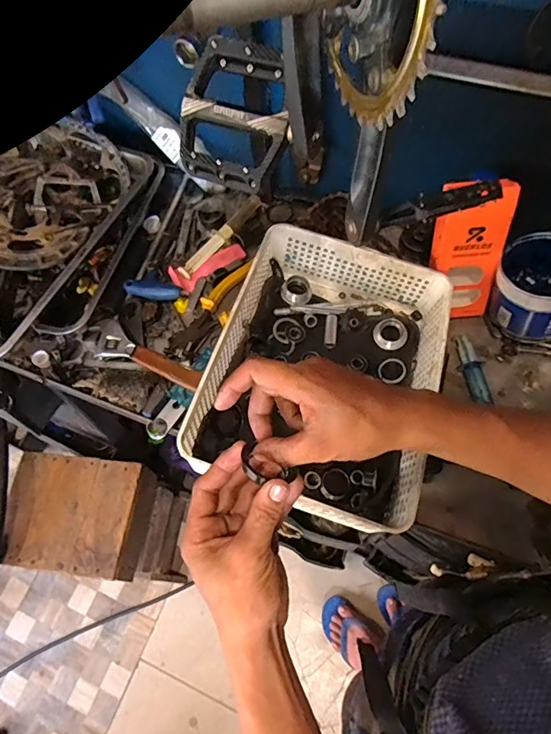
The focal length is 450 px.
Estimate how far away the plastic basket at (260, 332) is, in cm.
54.2
